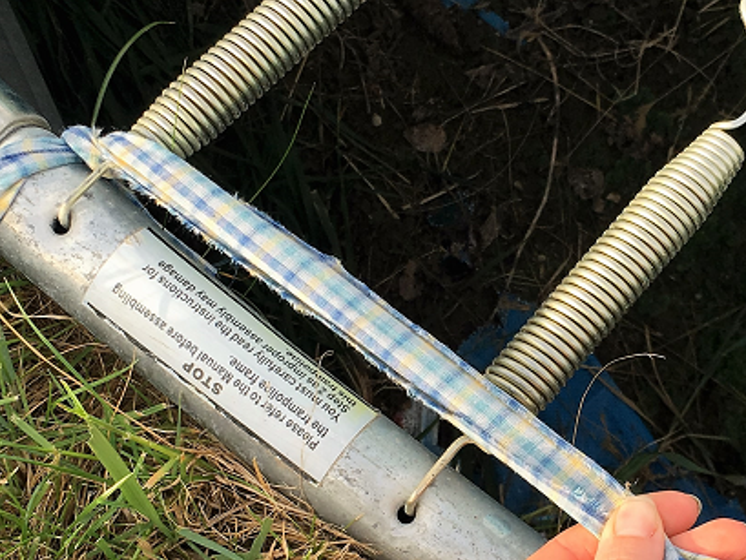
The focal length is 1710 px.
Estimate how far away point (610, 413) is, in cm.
83.7
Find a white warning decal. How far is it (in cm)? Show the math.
Pixel: (227, 352)
Edges: (106, 261), (343, 447)
Size in pixels = sqrt((343 - 106)^2 + (447 - 261)^2) = 301 px
Physical size: about 11.2 cm
Distance from the camera = focal length * physical size / size in pixels = 1710 * 11.2 / 301 = 63.6 cm
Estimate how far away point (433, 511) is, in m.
0.62
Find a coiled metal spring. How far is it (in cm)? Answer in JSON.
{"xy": [287, 26], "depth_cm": 67.6}
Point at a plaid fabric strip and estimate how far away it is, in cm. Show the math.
Pixel: (309, 298)
Edges: (13, 145), (626, 495)
Size in pixels = sqrt((626 - 13)^2 + (495 - 145)^2) = 706 px
Physical size: about 25.6 cm
Distance from the camera = focal length * physical size / size in pixels = 1710 * 25.6 / 706 = 62.0 cm
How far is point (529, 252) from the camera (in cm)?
85.0
